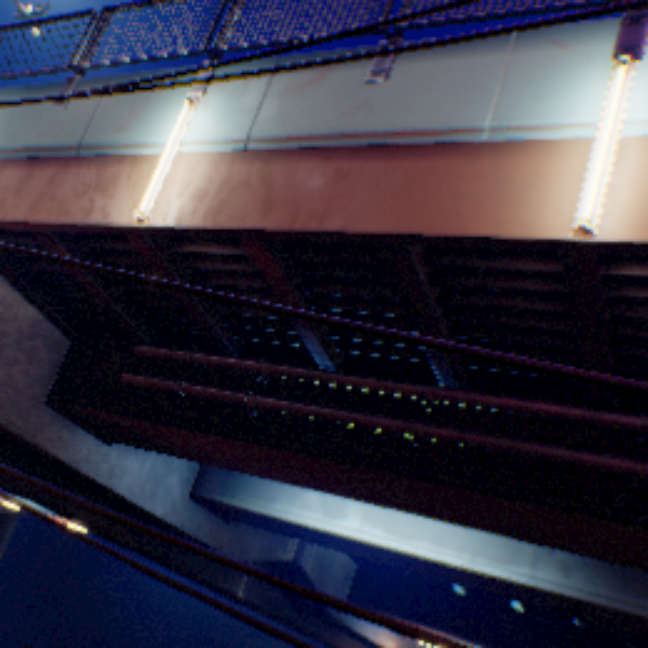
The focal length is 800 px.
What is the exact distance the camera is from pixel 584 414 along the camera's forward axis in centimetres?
1006

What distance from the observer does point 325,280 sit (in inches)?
409

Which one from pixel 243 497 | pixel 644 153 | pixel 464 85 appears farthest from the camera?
pixel 243 497

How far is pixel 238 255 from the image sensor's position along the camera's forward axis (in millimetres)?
10252

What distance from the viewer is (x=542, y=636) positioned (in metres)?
24.8

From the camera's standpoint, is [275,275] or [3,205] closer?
[275,275]

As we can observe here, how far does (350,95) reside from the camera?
950 cm

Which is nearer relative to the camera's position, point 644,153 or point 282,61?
point 644,153

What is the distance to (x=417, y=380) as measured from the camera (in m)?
11.4

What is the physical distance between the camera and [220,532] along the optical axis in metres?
19.4

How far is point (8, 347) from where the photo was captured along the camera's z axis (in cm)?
1270

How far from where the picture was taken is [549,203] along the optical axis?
794 centimetres

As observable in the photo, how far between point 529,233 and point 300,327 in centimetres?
381

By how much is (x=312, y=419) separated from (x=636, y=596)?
671 centimetres

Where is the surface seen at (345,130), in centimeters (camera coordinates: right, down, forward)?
(15, -215, 927)

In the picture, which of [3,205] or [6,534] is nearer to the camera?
[3,205]

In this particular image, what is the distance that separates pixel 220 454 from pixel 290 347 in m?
2.36

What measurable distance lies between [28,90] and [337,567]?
18.9 meters

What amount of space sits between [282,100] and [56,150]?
142 inches

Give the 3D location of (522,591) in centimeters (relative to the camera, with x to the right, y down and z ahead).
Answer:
(354, 505, 1562)

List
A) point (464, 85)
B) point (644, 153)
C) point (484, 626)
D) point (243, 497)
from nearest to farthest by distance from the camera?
1. point (644, 153)
2. point (464, 85)
3. point (243, 497)
4. point (484, 626)

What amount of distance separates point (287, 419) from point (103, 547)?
8.18 metres

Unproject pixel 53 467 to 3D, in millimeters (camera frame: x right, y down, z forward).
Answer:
(-5505, 2904, 15290)
